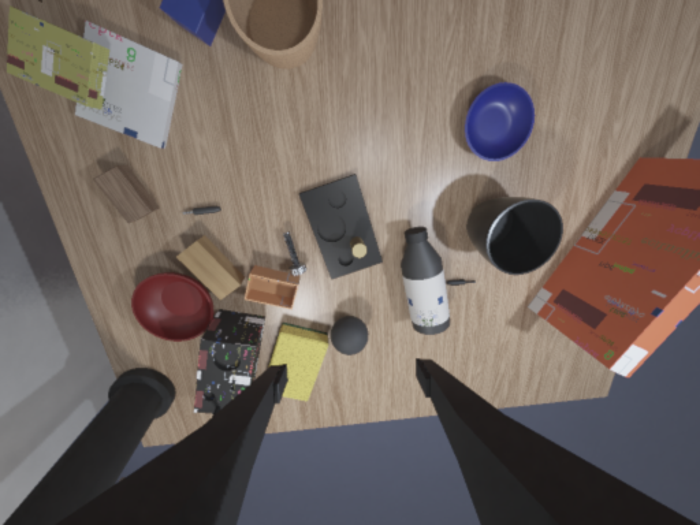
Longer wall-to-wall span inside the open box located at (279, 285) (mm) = 62
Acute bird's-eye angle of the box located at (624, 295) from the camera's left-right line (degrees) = 63
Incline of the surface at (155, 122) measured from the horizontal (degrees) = 0
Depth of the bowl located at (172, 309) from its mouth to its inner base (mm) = 28
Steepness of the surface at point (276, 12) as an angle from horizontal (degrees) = 0
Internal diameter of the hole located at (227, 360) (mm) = 33
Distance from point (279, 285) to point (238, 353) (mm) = 106
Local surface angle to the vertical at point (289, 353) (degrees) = 90
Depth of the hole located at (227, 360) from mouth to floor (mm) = 7
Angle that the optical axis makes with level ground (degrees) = 69
